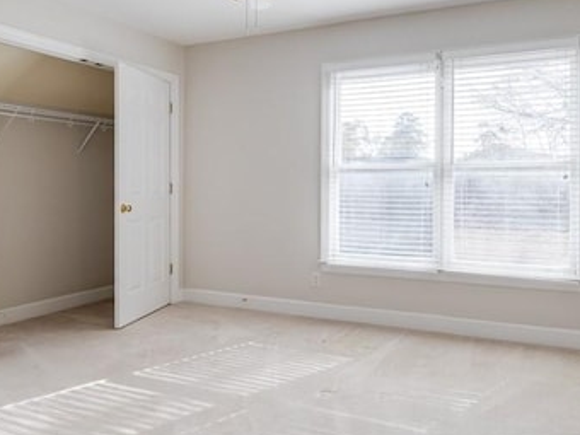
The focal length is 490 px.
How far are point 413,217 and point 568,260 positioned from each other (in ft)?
4.03

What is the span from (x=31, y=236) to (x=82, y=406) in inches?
102

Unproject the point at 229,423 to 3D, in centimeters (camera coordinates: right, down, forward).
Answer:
(-27, 102, 255)

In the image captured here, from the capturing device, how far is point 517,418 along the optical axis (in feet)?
7.72

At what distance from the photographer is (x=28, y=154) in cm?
495

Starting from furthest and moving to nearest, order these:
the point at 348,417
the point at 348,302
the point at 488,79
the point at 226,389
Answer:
1. the point at 348,302
2. the point at 488,79
3. the point at 226,389
4. the point at 348,417

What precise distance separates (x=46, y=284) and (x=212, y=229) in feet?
5.18

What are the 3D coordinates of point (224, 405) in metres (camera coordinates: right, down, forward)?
(-0.32, 1.00, 2.77)

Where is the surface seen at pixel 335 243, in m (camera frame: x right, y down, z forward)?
(0.43, 0.22, 4.36)

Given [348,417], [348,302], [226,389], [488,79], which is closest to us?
[348,417]

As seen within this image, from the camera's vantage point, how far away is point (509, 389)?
2694 millimetres

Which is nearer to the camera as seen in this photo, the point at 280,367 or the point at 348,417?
the point at 348,417

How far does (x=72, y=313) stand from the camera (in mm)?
5053

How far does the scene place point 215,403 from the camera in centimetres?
280

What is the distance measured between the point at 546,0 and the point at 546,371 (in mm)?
2613

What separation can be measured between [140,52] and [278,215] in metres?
1.98

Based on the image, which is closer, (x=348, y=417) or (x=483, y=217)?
(x=348, y=417)

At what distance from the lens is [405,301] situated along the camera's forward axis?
400 centimetres

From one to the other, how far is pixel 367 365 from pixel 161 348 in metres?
1.53

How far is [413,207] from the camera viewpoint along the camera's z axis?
12.9ft

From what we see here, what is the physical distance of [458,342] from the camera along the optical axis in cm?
357

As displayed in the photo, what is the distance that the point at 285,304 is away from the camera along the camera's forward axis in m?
4.63
